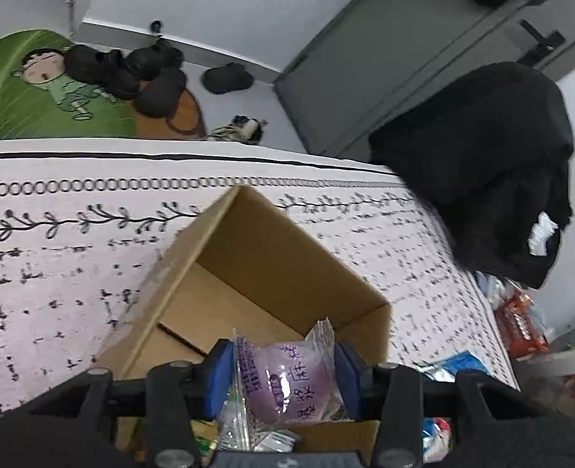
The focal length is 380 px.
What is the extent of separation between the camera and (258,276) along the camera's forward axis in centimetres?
29.9

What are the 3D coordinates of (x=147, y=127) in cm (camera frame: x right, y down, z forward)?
(-39.2, -30.3, 99.1)

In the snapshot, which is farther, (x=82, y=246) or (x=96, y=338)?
(x=82, y=246)

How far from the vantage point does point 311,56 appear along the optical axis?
1501 millimetres

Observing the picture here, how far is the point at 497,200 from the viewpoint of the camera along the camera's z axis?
588mm

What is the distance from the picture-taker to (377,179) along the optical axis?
23.59 inches

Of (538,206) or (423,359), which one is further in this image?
(538,206)

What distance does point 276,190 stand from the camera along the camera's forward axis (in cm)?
42.5

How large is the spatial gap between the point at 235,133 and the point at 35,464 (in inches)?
42.73

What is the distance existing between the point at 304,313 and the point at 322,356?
7.04 inches

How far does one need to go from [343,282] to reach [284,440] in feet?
0.420

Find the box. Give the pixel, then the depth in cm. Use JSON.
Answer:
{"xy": [269, 274], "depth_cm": 29.6}

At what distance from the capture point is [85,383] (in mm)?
82

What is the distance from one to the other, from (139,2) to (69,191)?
1074mm

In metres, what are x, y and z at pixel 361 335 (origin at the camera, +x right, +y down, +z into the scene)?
(0.059, 0.079, 0.286)

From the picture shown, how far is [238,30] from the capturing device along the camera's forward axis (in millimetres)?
1292

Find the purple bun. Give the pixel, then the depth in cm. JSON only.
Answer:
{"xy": [284, 382], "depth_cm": 12.9}

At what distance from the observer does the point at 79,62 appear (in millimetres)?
865

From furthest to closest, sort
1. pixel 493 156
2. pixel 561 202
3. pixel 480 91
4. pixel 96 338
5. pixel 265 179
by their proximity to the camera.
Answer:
pixel 561 202 > pixel 480 91 > pixel 493 156 > pixel 265 179 > pixel 96 338
